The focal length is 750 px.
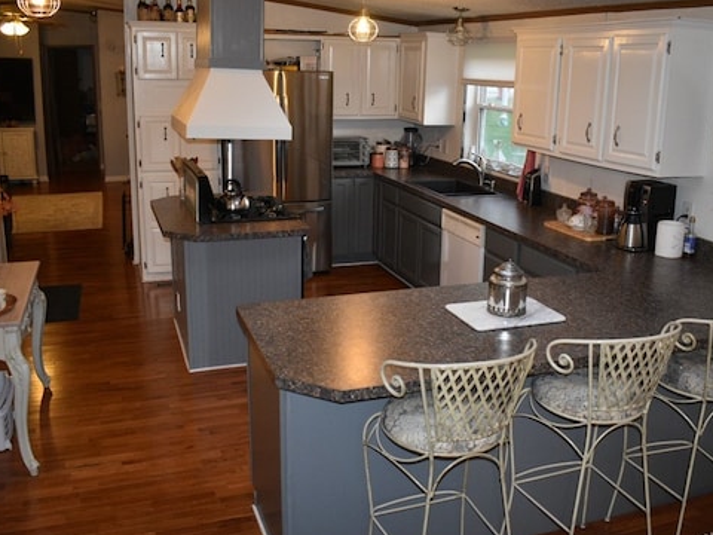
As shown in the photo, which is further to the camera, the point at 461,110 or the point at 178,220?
the point at 461,110

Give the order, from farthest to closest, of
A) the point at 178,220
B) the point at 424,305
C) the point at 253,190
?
the point at 253,190
the point at 178,220
the point at 424,305

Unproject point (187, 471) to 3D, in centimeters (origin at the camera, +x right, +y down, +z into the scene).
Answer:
(-79, 95, 355)

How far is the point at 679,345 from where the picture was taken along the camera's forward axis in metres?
2.70

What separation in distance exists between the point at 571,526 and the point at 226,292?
8.40 feet

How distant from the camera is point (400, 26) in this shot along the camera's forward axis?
736cm

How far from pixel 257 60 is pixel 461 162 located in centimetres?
238

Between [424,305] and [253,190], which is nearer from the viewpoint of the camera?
[424,305]

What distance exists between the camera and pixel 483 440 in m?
2.34

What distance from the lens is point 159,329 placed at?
5449 millimetres

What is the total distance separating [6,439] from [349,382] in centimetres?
224

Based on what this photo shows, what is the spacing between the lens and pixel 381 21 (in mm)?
7320

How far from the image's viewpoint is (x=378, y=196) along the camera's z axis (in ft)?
23.1

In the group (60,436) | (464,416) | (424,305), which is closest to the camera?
(464,416)

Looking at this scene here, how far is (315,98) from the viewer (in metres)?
6.40

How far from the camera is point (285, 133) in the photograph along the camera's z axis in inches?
178

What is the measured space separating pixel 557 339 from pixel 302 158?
4174 millimetres

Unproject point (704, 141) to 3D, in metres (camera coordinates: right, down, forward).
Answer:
(1.87, -0.67, 3.94)

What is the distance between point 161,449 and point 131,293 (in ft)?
9.09

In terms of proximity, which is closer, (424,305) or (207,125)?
(424,305)

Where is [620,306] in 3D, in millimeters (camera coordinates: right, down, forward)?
(1111, 166, 3126)

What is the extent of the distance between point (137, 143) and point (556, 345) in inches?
191

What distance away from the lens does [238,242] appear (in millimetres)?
4554
